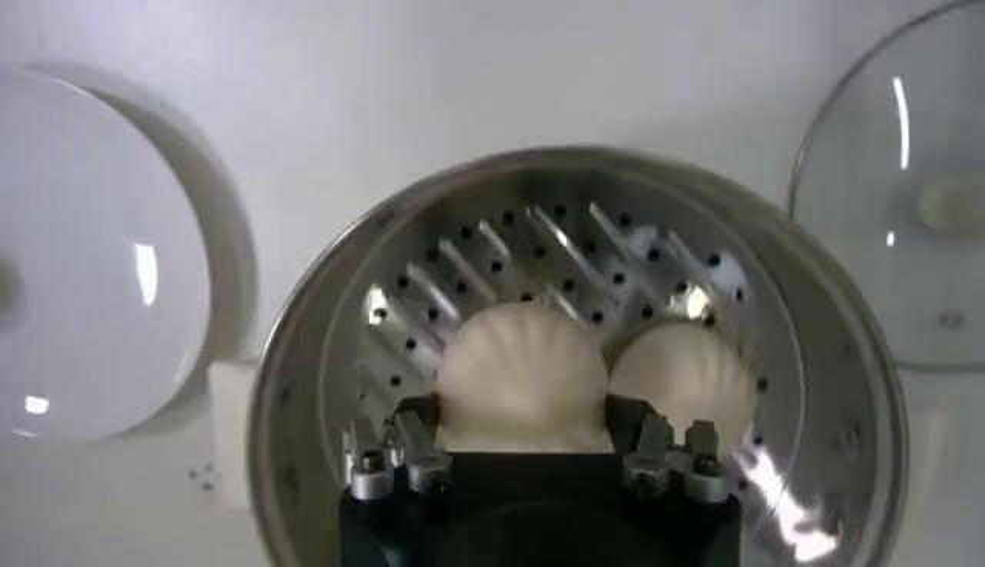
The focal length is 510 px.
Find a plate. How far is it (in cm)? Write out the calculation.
Pixel: (103, 267)
Endpoints: (105, 104), (105, 435)
Apparent size = 435 - 104 = 331 px
Real size ≈ 29.7 cm
Distance = focal length × real size / apparent size = 510 × 29.7 / 331 = 45.8 cm
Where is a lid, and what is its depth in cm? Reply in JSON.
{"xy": [887, 197], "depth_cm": 40.2}
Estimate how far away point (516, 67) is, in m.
0.399
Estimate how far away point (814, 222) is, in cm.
40.8
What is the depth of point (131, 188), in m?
0.425
